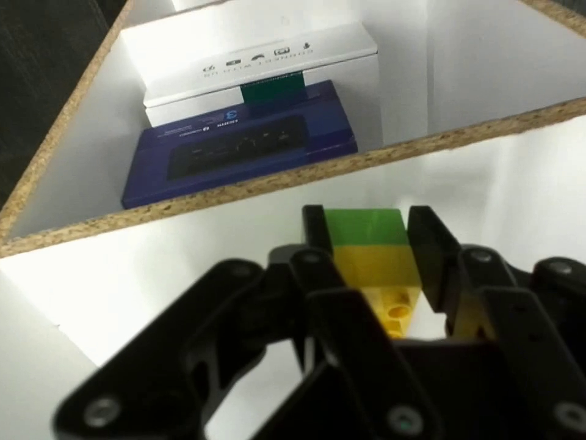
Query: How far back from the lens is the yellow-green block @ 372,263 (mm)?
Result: Approximately 150 millimeters
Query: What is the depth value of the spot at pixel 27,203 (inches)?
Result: Approximately 8.6 inches
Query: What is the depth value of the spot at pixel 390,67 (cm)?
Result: Approximately 44.1 centimeters
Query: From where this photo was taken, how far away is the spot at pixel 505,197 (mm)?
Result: Approximately 194 millimeters
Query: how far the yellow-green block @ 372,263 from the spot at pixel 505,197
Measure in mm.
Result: Approximately 82 millimeters
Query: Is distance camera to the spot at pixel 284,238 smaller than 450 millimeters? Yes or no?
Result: Yes
